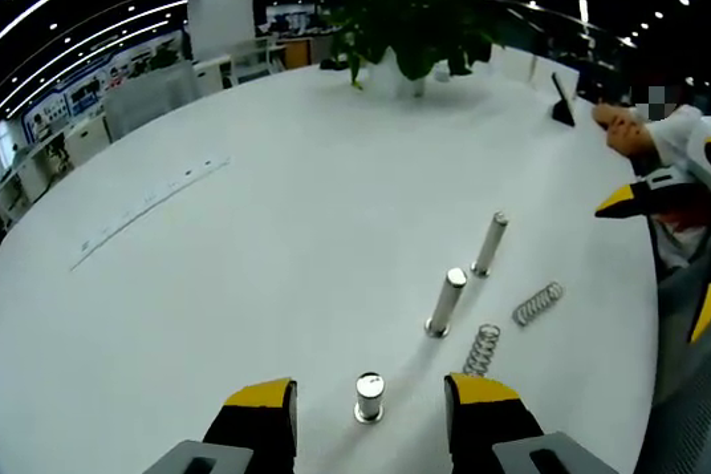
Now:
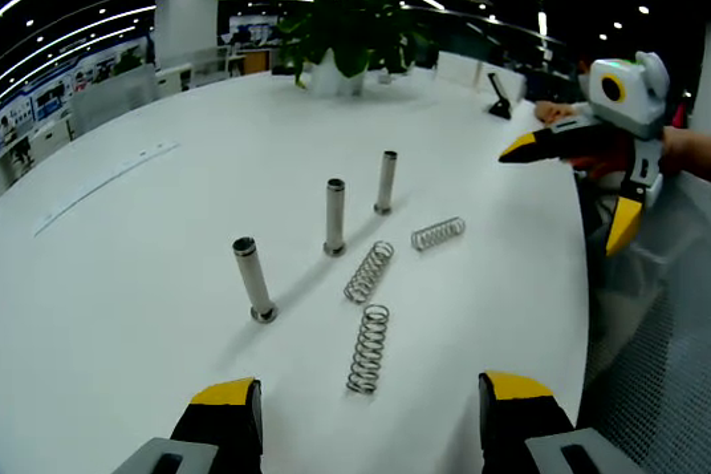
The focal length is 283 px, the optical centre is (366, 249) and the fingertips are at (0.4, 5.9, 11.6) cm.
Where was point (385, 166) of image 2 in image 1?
[492, 233]
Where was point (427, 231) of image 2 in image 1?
[528, 302]
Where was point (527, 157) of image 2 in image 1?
[623, 212]
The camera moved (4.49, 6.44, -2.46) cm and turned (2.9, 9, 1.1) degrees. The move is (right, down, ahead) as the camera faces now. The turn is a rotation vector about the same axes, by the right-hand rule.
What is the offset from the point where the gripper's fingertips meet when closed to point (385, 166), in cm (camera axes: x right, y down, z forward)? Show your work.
In image 1: (492, 233)
Lens distortion: small
Without the rotation = (492, 233) rotated by (-2.9, -9, -1.1) degrees = (441, 246)
Disparity in y = 246 - 166 = 80 px
Pixels from centre = 246 - 249 = -3 px
Depth = (focal length * move down - pixels from centre * move ahead) / disparity = (283 * 6.44 - (-3) * (-2.46)) / 80 = (1822.52 - 7.38) / 80 = 1815.14 / 80 = 22.7 cm
Right of the camera ≈ 1.6 cm
Down from the camera ≈ -6.9 cm
From the fingertips = (right, down, depth) - fingertips = (1.6, -6.9, 22.7) - (0.4, 5.9, 11.6) = (1.2, -12.8, 11.1) cm
Between the fingers? no
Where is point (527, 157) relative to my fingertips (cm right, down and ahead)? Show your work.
In image 1: (623, 212)
Lens distortion: large, but it has little effect on this depth
Without the rotation = (623, 212) rotated by (-2.9, -9, -1.1) degrees = (550, 226)
Disparity in y = 226 - 157 = 69 px
Pixels from centre = 226 - 249 = -23 px
Depth = (focal length * move down - pixels from centre * move ahead) / disparity = (283 * 6.44 - (-23) * (-2.46)) / 69 = (1822.52 - 56.58) / 69 = 1765.94 / 69 = 25.6 cm
Right of the camera ≈ 17.3 cm
Down from the camera ≈ -9.9 cm
From the fingertips = (right, down, depth) - fingertips = (17.3, -9.9, 25.6) - (0.4, 5.9, 11.6) = (16.9, -15.8, 14.0) cm
Between the fingers? no
